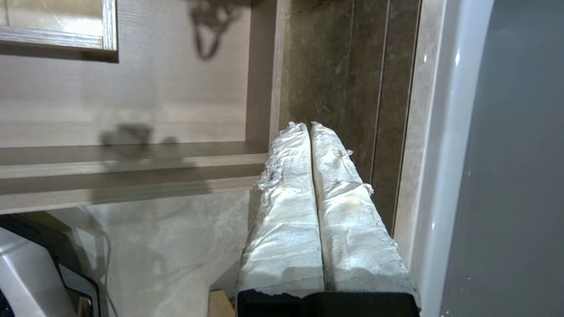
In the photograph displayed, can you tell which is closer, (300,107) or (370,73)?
(370,73)

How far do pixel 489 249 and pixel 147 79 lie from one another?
64.9 cm

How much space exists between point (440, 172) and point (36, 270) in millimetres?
721

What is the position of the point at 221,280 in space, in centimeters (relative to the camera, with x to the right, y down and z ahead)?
(-19.1, 38.4, 103.7)

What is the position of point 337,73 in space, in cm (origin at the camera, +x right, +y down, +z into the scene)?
(10.2, -15.6, 60.9)

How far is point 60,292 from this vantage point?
0.639 metres

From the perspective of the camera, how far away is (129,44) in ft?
1.846

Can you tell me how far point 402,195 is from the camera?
0.505 meters

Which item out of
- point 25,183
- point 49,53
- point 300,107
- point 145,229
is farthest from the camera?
point 145,229

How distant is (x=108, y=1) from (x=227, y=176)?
29.3 cm

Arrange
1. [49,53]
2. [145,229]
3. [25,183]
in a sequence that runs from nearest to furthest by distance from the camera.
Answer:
1. [25,183]
2. [49,53]
3. [145,229]

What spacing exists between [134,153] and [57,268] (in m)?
0.309

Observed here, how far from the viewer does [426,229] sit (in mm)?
520

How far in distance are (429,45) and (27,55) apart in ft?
1.973

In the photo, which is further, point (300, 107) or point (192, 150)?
point (300, 107)

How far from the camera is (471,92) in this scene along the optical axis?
1.608 ft

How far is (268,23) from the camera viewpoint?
58.8cm

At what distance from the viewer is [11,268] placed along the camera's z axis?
573mm

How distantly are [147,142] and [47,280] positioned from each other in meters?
0.323

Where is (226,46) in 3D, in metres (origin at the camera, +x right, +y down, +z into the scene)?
(-0.108, -0.217, 0.639)

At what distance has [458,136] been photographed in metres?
0.495

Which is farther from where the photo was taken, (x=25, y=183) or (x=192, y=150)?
(x=192, y=150)

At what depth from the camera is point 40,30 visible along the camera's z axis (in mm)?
420
